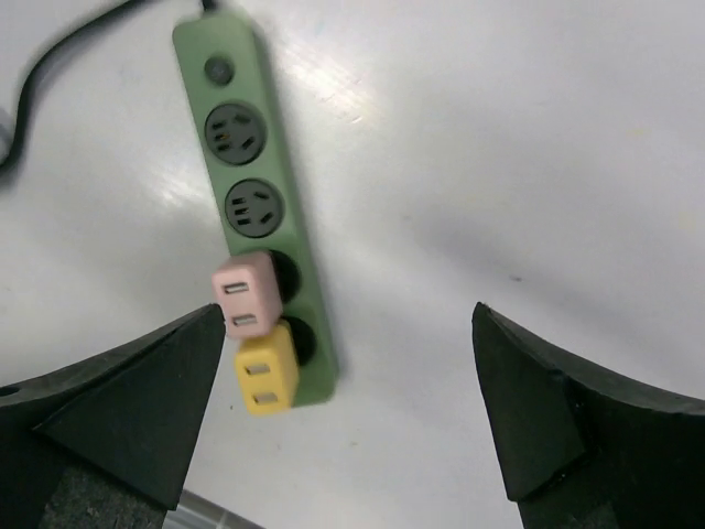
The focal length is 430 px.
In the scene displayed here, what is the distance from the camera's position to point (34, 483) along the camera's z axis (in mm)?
66

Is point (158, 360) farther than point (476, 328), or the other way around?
point (476, 328)

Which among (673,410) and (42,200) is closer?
(673,410)

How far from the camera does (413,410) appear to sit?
31.9 centimetres

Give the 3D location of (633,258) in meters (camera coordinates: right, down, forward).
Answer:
(0.181, -0.003, 0.284)

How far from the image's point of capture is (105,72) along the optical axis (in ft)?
0.862

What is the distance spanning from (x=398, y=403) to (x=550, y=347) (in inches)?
9.12

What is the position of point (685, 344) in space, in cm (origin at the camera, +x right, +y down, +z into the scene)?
(22.7, 5.7, 29.9)

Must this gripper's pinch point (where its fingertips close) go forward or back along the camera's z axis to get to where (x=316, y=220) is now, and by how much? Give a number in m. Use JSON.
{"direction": "forward", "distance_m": 0.134}

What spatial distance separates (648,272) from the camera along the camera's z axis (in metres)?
0.286

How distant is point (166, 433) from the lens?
0.350 feet

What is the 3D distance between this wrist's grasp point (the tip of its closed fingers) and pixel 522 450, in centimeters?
7.0

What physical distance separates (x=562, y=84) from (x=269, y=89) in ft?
0.570

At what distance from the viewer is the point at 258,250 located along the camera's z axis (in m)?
0.246

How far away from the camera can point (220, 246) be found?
290mm

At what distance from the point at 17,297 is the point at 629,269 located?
42.5cm

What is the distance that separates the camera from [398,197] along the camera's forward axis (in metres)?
0.278

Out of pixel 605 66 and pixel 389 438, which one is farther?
pixel 389 438

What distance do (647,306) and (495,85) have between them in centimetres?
18.2

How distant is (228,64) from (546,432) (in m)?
0.230

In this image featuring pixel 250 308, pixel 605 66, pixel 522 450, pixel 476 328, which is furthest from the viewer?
pixel 605 66

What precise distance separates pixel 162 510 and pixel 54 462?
46mm

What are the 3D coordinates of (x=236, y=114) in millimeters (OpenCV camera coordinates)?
(-69, -82, 237)

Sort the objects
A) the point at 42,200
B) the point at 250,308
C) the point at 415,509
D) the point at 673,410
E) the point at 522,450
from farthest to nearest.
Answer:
the point at 415,509
the point at 42,200
the point at 250,308
the point at 522,450
the point at 673,410

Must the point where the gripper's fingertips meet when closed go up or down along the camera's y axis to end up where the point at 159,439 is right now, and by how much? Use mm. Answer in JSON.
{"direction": "down", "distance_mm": 24}

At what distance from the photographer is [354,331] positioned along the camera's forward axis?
0.996 feet

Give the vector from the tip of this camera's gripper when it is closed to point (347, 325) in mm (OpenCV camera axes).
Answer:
(-4, 26, 153)
